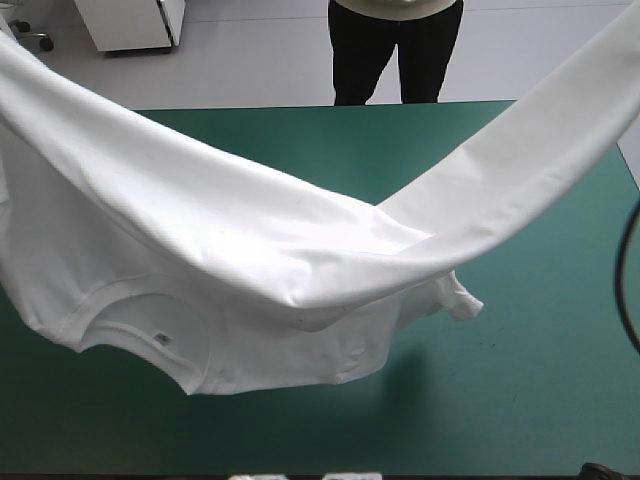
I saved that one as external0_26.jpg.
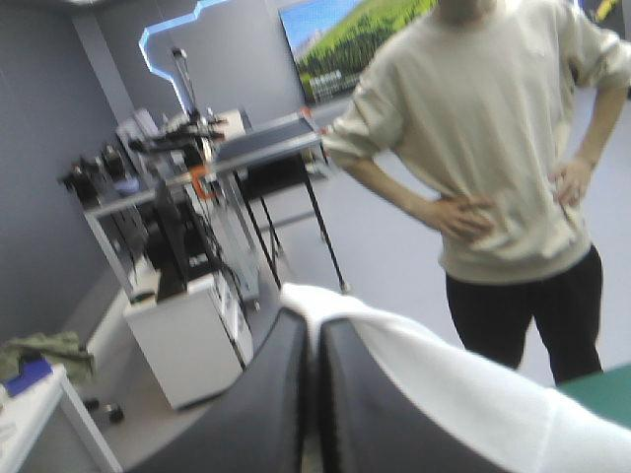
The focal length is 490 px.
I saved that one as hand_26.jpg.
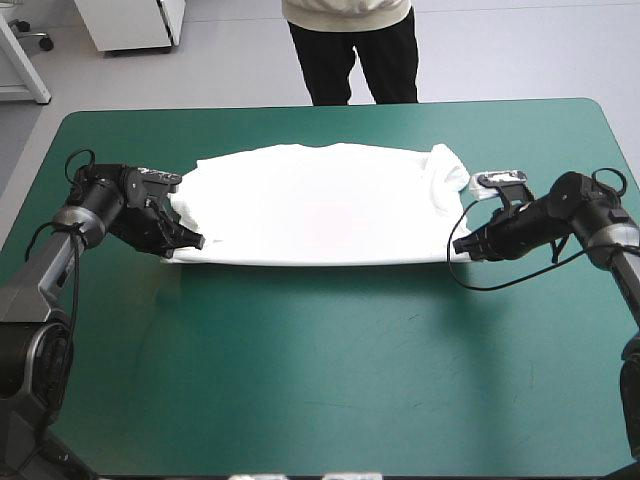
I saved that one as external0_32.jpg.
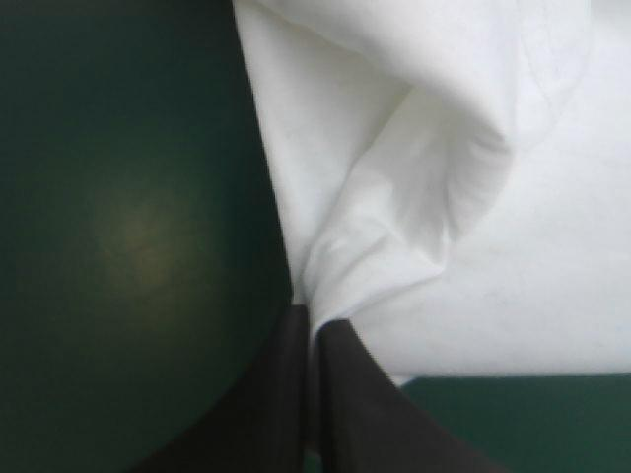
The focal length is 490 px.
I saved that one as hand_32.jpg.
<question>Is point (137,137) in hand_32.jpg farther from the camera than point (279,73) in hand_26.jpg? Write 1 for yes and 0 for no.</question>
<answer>0</answer>
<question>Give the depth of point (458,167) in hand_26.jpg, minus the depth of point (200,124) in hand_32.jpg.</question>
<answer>0.78 m</answer>
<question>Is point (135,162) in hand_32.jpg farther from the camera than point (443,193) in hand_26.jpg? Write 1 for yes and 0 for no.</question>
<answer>0</answer>
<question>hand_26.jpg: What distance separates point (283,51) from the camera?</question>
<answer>4.43 m</answer>
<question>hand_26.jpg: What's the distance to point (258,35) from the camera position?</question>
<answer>4.43 m</answer>
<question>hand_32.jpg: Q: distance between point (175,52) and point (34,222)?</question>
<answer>0.07 m</answer>
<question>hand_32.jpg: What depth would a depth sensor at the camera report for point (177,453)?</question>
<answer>0.06 m</answer>
